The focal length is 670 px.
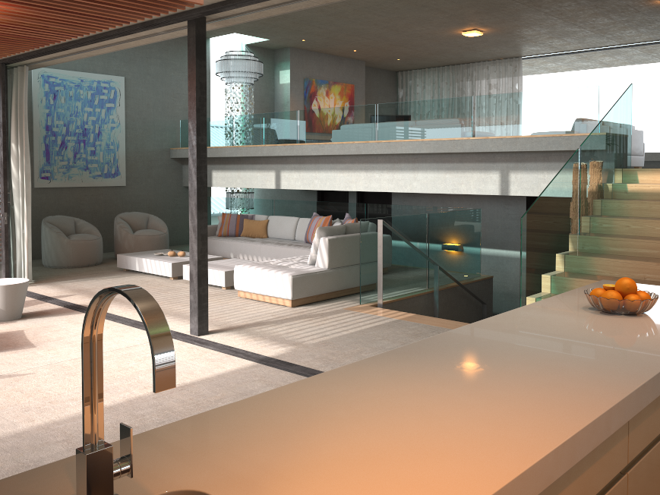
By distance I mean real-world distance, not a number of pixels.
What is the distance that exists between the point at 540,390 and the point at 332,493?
869 millimetres

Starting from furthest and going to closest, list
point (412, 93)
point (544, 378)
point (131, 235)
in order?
point (412, 93) > point (131, 235) > point (544, 378)

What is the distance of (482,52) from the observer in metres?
15.5

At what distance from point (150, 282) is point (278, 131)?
146 inches

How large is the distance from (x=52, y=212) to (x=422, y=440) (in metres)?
11.3

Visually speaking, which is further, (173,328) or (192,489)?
(173,328)

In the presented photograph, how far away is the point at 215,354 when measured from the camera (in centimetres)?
579

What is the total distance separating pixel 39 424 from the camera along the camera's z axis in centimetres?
425

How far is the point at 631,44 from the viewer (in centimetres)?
1431

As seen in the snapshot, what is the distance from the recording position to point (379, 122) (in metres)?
10.0

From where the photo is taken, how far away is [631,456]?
2062 mm

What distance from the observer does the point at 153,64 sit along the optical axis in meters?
12.9

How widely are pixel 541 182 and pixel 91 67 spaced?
26.9ft

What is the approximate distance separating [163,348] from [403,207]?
9.61 m

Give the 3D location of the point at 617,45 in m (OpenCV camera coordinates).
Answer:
(6.38, -4.48, 14.49)

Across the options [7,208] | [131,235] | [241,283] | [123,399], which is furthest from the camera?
[131,235]

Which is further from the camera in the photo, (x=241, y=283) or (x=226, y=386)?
(x=241, y=283)

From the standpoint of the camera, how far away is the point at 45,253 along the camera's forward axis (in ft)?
34.9

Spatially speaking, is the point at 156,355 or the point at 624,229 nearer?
the point at 156,355

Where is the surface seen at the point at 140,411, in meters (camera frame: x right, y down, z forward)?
(-1.23, 1.06, 4.46)

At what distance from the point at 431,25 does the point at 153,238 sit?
6.49 metres

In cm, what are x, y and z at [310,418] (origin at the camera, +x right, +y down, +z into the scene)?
(-5, 44, 179)

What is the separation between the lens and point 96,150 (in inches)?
480
